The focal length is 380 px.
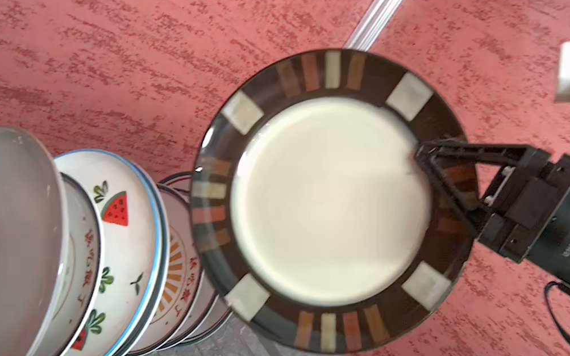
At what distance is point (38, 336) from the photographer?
0.248 metres

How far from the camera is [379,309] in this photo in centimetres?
27.9

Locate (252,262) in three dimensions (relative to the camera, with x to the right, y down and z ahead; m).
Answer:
(-0.026, 0.066, 0.308)

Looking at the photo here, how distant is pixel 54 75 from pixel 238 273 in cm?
38.8

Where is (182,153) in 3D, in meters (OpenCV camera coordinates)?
(-0.189, -0.038, 0.743)

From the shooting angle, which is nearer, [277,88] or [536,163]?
[536,163]

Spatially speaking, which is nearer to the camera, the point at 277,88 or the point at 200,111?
the point at 277,88

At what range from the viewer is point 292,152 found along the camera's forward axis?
1.064 feet

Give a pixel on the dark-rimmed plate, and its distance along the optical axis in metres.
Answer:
[333, 200], 0.310 metres

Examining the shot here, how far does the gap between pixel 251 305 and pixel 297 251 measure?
5.4 cm

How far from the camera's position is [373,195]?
0.305m

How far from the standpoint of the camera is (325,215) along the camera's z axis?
0.308m

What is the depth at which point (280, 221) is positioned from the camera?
314mm

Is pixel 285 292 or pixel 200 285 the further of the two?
pixel 200 285

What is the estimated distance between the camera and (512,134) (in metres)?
0.674

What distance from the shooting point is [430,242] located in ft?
0.935

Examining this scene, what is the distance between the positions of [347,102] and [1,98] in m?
0.438

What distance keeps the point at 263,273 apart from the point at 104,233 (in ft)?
0.533
